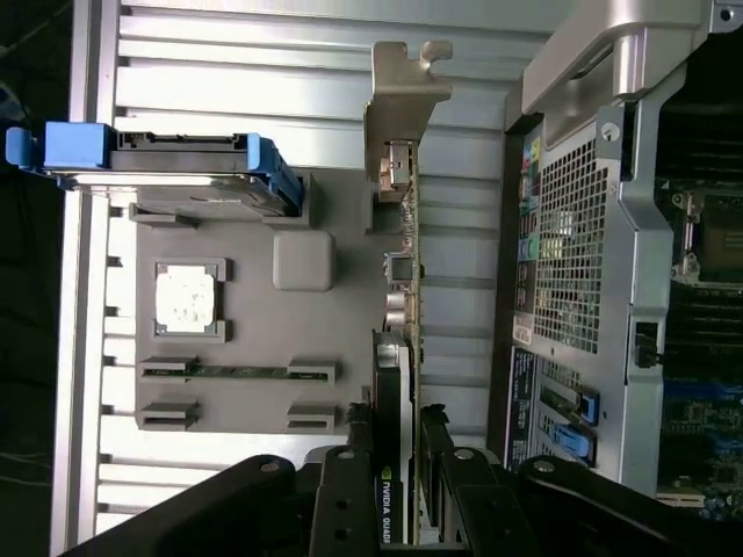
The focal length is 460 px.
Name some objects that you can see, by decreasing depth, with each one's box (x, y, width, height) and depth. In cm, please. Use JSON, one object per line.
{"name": "cpu processor", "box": [154, 259, 74, 83], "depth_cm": 34.2}
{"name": "silver computer case", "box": [499, 0, 238, 494], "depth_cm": 25.1}

